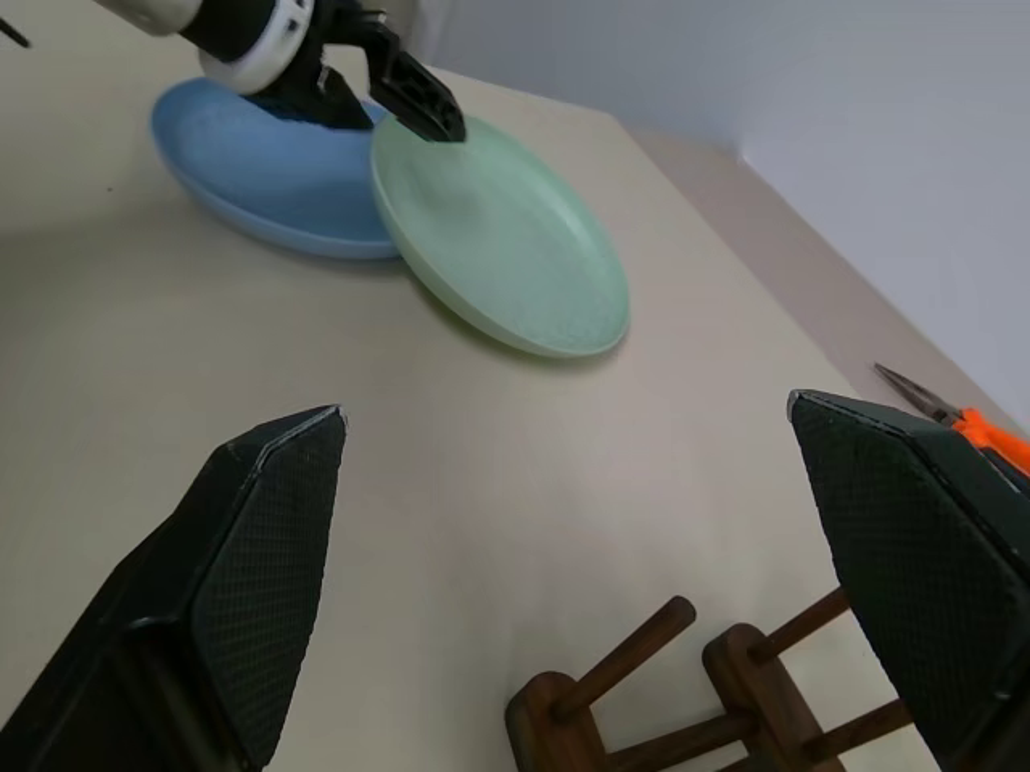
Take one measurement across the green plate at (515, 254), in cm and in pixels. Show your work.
Real span: about 18.1 cm
Endpoints: (383, 122), (609, 347)
Span in the image = sqrt((609 - 383)^2 + (347 - 122)^2) = 319 px
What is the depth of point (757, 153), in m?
0.758
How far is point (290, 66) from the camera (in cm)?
27.5
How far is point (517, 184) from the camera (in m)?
0.439
